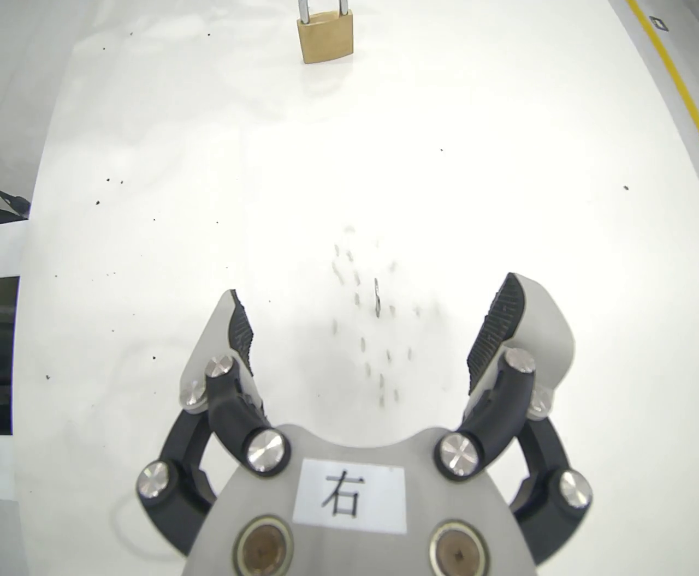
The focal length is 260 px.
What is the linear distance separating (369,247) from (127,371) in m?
0.190

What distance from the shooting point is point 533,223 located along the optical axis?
0.623ft

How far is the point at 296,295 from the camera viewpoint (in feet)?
0.578

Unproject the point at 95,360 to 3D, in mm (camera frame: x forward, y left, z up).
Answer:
(169, 186, -61)

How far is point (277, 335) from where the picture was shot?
0.561 ft

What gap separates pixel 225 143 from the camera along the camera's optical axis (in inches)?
8.00

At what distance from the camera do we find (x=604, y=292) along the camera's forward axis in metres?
0.180

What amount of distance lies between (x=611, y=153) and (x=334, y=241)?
241mm

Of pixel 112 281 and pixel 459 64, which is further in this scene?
pixel 459 64

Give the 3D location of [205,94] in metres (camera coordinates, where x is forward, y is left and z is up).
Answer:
(0.215, 0.132, 0.158)

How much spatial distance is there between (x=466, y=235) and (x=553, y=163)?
0.323ft

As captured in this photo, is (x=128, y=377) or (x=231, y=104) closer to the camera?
(x=128, y=377)

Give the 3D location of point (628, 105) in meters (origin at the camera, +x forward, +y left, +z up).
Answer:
(0.217, -0.248, 0.156)

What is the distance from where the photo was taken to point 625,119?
8.40 inches

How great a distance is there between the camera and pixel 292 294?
0.177 metres

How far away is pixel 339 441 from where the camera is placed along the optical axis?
0.517ft

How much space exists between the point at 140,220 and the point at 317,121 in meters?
0.159

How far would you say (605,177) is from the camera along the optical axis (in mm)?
200

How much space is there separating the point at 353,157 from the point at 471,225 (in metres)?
0.102

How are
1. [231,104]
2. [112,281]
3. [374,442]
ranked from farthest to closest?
1. [231,104]
2. [112,281]
3. [374,442]

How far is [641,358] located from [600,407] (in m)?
0.048

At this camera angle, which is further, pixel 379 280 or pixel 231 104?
pixel 231 104

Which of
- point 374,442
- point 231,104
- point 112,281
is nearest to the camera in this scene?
point 374,442
